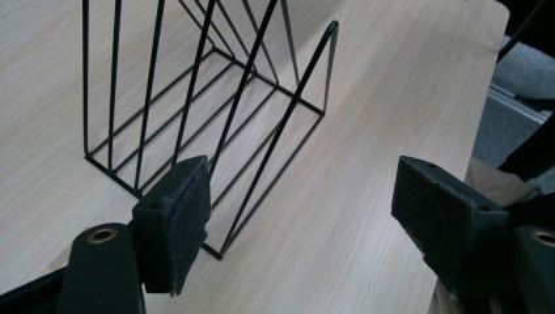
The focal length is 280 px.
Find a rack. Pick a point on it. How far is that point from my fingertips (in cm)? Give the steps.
Where the fingertips would meet: pixel (303, 173), depth ~ 11.2 cm
Rack: pixel (127, 169), depth ~ 26.9 cm
Ahead = object depth - fingertip depth = 26.9 - 11.2 = 15.7 cm
Right of the fingertips ~ -15.2 cm
Down from the fingertips ~ 0.6 cm
Total distance = sqrt(ahead**2 + right**2 + down**2) = sqrt(15.7**2 + (-15.2)**2 + 0.6**2) = 21.9 cm
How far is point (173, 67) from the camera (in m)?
0.332
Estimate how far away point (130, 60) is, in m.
0.328
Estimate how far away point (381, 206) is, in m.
0.288
